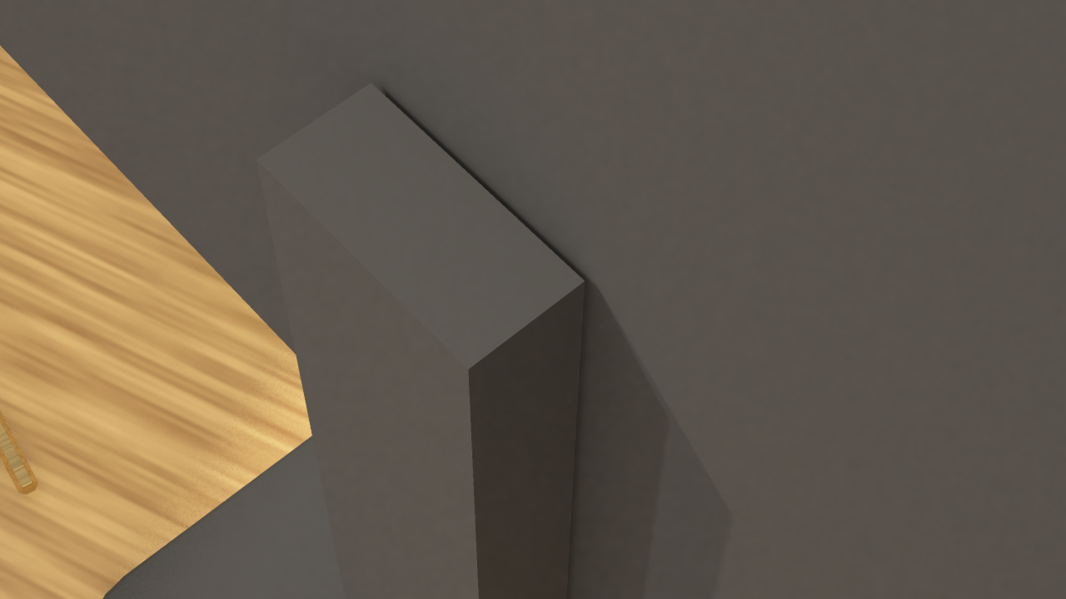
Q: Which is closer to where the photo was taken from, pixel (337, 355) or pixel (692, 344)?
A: pixel (692, 344)
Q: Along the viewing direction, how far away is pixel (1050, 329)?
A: 20.9 cm
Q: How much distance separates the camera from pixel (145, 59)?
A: 42.4 cm
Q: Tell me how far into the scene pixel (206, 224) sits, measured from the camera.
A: 46.8 cm
